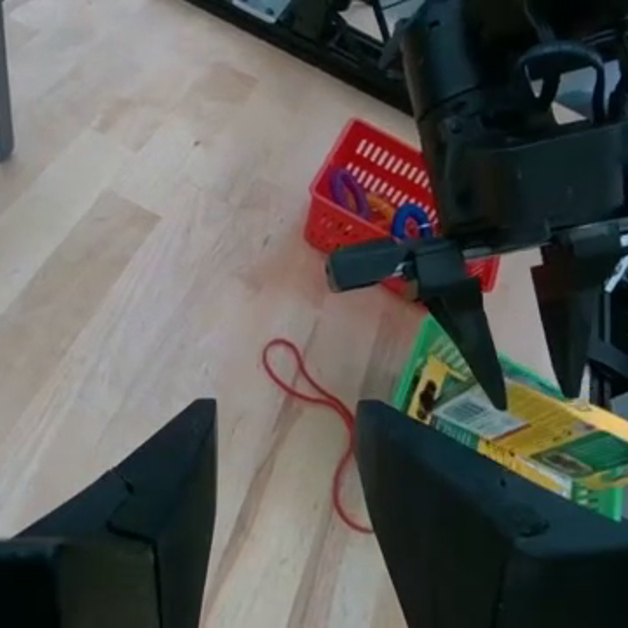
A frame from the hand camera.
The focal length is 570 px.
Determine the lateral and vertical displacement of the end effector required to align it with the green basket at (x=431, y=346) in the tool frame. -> right: 4.7 inches / down: 3.6 inches
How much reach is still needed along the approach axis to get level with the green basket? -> 10.0 inches
